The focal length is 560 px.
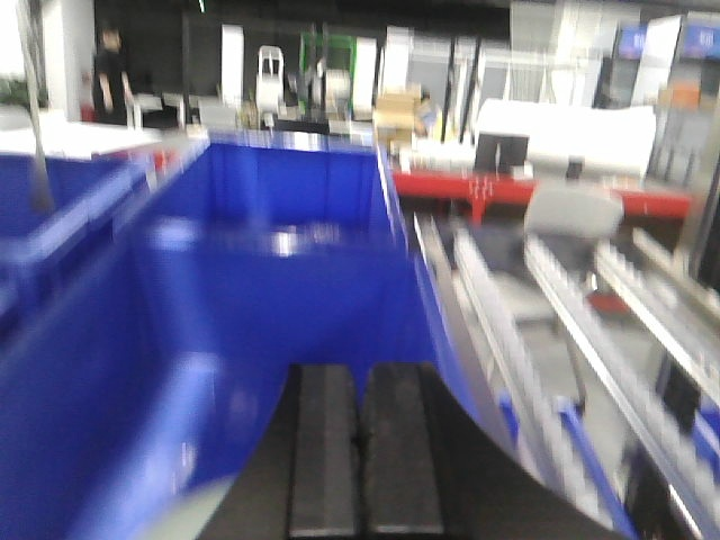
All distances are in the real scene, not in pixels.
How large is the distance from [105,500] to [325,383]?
19.74 inches

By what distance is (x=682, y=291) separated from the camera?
969mm

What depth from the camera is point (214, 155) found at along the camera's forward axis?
3.423 feet

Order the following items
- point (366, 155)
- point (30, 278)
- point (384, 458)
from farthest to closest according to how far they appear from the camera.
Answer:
point (366, 155) > point (30, 278) > point (384, 458)

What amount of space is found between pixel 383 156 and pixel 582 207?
51.99 inches

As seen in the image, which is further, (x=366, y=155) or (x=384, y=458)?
(x=366, y=155)

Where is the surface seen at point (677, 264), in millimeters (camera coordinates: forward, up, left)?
(1032, -25, -583)

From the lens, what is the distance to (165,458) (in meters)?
0.56

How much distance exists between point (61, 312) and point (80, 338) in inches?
1.73

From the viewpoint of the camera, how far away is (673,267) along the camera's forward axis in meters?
1.03

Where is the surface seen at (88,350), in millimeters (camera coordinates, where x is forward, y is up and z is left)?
(535, -95, 258)

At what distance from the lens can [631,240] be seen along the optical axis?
3.785ft

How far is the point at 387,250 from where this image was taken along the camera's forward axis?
64.6 cm

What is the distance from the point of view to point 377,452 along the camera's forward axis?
89mm

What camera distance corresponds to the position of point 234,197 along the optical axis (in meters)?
1.07

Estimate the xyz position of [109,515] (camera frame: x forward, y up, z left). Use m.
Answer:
(0.498, -0.235, 0.221)

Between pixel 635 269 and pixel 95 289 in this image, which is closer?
pixel 95 289

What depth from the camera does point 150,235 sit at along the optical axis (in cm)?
62.9

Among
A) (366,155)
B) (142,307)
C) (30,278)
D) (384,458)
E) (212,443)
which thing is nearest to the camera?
(384,458)

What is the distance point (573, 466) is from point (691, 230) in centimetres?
62.8

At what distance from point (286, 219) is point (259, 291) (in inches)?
17.95

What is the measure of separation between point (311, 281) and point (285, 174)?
461mm

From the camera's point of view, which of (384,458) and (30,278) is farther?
(30,278)
